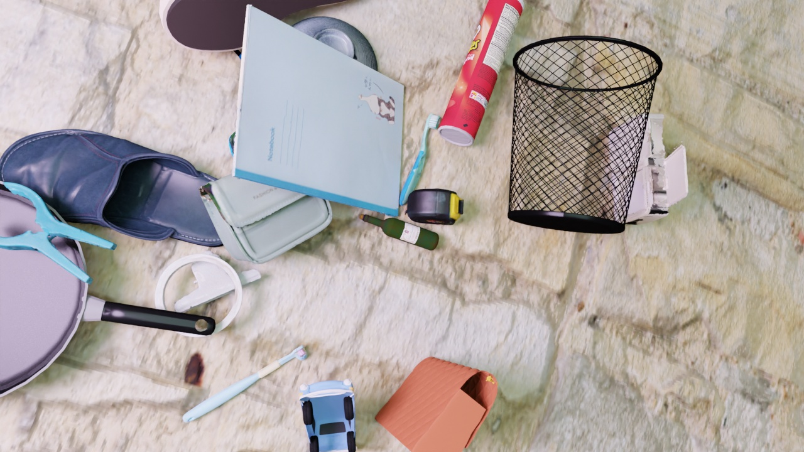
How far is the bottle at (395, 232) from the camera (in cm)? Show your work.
Edge pixels: (359, 216), (438, 243)
Actual size across the line of sight: about 10.7 cm
Size in the image = sqrt((438 - 359)^2 + (243 - 216)^2) = 83 px
Focal length: about 580 px
Depth = focal length * actual size / size in the image = 580 * 10.7 / 83 = 74.8 cm
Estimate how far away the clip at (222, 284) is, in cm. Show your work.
Edge pixels: (173, 307), (259, 272)
Actual size across the line of sight: about 10.7 cm
Size in the image = sqrt((259 - 173)^2 + (307 - 272)^2) = 93 px
Depth = focal length * actual size / size in the image = 580 * 10.7 / 93 = 66.7 cm
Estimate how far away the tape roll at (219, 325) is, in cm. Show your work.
Edge pixels: (163, 270), (240, 307)
Actual size across the line of sight: about 9.7 cm
Size in the image = sqrt((240 - 163)^2 + (307 - 270)^2) = 85 px
Depth = focal length * actual size / size in the image = 580 * 9.7 / 85 = 66.2 cm
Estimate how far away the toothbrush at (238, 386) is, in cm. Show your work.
Edge pixels: (182, 419), (306, 350)
Actual size across the line of sight: about 16.6 cm
Size in the image = sqrt((306 - 182)^2 + (419 - 350)^2) = 142 px
Depth = focal length * actual size / size in the image = 580 * 16.6 / 142 = 67.8 cm
